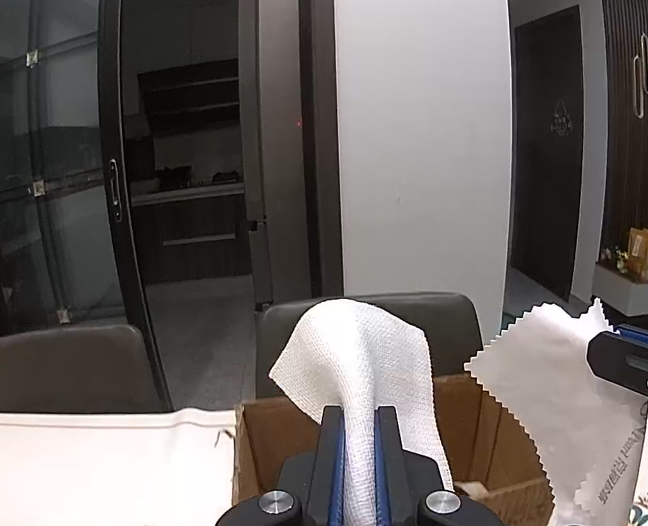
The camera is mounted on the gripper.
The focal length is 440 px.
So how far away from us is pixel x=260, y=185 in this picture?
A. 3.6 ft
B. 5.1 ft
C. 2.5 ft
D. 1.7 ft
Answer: B
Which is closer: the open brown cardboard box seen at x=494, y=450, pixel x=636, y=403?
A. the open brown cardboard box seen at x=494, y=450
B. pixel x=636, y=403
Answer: B
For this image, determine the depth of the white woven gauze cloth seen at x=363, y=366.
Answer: 0.4 ft
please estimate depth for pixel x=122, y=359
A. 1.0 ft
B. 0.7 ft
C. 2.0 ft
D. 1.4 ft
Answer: C
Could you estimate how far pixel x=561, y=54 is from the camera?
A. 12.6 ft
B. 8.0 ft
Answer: B
